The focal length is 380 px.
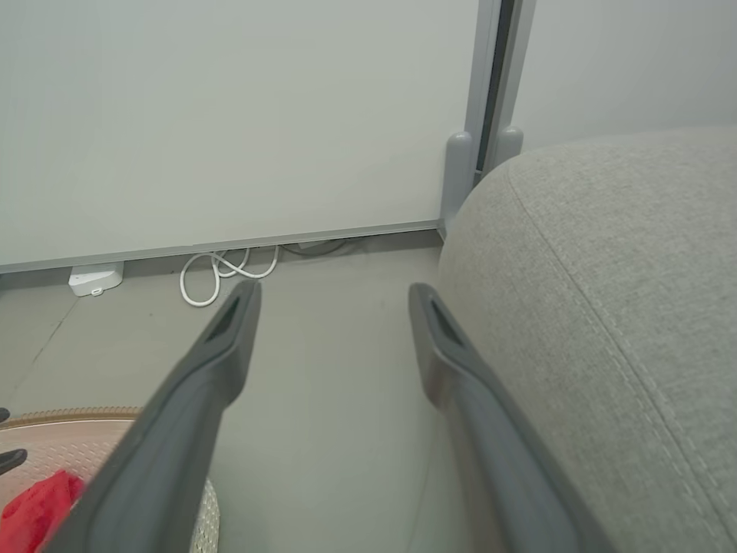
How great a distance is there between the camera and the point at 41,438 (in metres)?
0.364

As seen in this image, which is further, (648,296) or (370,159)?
(370,159)

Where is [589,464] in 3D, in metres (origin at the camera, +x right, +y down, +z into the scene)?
(0.098, 0.084, 0.173)

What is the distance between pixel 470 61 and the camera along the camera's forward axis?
537mm

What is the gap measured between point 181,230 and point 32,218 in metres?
0.265

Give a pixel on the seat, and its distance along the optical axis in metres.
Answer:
(655, 269), 0.201 metres

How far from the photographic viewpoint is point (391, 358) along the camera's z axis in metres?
0.590

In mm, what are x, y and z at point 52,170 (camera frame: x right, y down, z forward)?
(-518, -174, 564)

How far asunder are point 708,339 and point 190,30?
59.6 centimetres

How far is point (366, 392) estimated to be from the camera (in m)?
0.547

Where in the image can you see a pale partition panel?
(156, 115)

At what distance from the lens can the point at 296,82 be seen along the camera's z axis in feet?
1.722

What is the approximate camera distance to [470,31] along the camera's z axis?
0.511 meters

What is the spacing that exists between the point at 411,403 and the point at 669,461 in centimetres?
40.3

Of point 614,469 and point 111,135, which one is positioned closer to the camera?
point 614,469

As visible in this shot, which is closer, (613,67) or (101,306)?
(613,67)

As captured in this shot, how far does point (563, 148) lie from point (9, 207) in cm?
84.1

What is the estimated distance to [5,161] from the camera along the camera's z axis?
542 mm

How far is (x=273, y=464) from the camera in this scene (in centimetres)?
47.6
